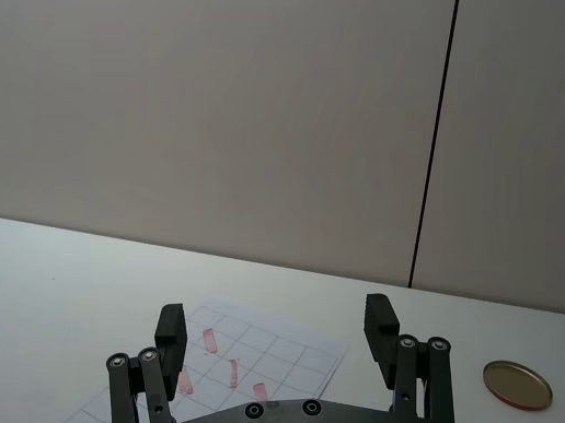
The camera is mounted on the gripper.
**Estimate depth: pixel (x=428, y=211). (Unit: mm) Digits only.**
590

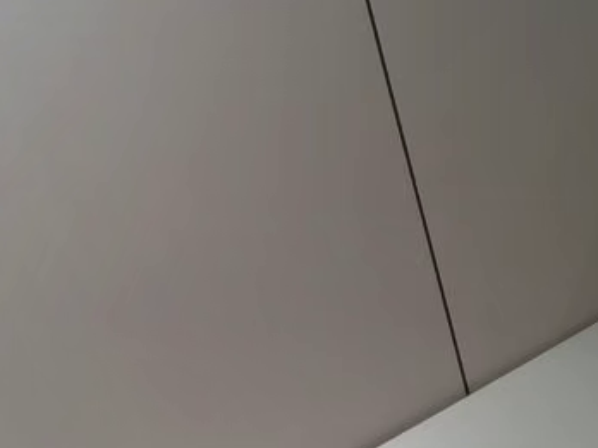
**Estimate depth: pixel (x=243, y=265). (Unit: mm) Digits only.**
576

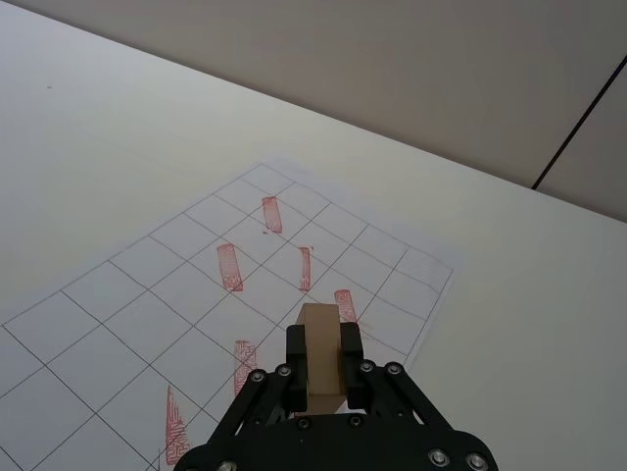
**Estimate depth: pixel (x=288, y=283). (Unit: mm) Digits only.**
268

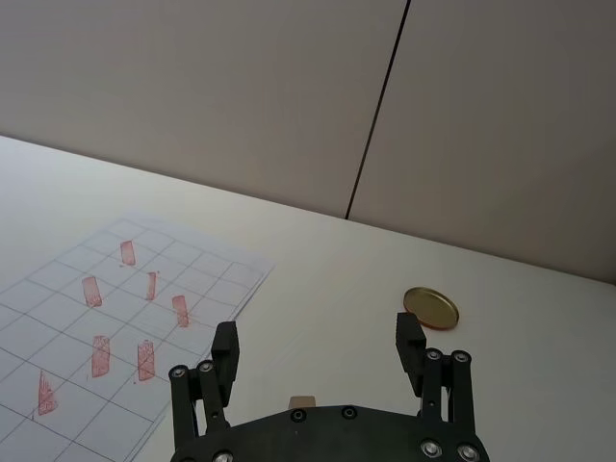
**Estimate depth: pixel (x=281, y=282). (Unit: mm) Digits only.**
427

